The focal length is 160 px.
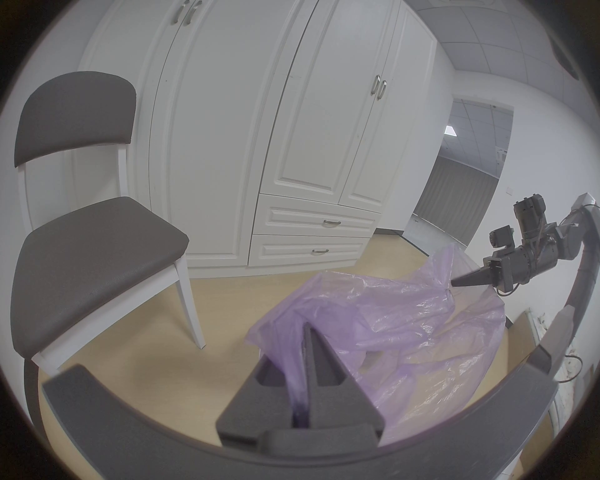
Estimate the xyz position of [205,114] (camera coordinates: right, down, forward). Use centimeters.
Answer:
(-28.8, -39.0, 37.6)

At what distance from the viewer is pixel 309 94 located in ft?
1.501

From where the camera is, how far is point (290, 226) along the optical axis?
74.5 centimetres

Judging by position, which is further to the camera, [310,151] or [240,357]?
[310,151]

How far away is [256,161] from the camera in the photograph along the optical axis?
531 millimetres

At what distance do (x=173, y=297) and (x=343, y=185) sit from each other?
3.031 ft

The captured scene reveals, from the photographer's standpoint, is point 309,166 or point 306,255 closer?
point 309,166

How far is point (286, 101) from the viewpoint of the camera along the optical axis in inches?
17.56

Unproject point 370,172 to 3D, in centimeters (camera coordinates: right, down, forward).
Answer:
(36.8, -35.4, 76.4)

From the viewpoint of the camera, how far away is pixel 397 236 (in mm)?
2346

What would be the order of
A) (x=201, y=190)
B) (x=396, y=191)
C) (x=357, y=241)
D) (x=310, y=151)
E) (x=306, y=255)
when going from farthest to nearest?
(x=396, y=191) > (x=357, y=241) > (x=306, y=255) > (x=310, y=151) > (x=201, y=190)

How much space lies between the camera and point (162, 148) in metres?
0.370

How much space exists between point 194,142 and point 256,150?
8.16 inches

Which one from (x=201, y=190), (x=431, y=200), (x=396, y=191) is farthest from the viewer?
(x=431, y=200)

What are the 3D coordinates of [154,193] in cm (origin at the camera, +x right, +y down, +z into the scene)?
(-49.7, -16.2, 42.7)

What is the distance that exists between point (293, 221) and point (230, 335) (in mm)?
541

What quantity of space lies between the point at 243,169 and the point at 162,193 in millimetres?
300

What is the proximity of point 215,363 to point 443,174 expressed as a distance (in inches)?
281.49

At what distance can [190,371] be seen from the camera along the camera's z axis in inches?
14.22

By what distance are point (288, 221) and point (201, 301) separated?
0.523m

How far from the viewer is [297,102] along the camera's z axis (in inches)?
18.13

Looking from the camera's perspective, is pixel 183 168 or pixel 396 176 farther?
pixel 396 176

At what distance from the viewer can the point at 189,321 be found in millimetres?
359
